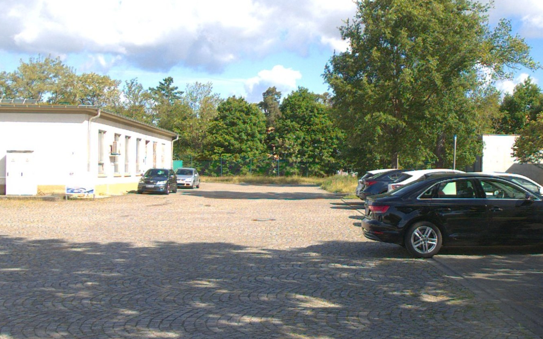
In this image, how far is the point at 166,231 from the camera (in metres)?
18.4

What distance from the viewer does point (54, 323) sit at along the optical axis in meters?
7.27

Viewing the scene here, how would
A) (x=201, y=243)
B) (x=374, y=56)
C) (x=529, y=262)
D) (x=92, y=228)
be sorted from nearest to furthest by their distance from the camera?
(x=529, y=262)
(x=201, y=243)
(x=92, y=228)
(x=374, y=56)

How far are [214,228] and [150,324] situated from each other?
11.9 meters

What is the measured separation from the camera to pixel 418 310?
7436 mm

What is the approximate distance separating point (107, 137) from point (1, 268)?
2423cm

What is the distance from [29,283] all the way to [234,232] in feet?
26.5

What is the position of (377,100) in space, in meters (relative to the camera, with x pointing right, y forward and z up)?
(5.02, 30.62, 3.10)

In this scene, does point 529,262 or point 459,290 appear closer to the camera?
point 459,290

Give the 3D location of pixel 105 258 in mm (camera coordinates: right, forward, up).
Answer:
(-3353, 13460, -1714)

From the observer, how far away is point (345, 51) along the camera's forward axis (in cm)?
3344

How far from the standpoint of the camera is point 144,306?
795cm

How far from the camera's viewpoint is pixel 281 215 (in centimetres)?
2364

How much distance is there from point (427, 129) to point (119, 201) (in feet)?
51.8

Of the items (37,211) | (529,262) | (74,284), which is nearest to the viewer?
(74,284)

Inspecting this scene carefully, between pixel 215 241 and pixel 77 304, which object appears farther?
pixel 215 241

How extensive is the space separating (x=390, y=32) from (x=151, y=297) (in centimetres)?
2368

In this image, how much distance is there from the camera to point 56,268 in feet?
39.7

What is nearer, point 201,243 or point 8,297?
point 8,297

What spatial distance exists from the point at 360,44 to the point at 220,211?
463 inches

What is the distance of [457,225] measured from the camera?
11.5 metres

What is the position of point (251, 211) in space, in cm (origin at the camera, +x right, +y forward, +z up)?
(-77, 2561, -158)

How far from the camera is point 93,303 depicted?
8.44m
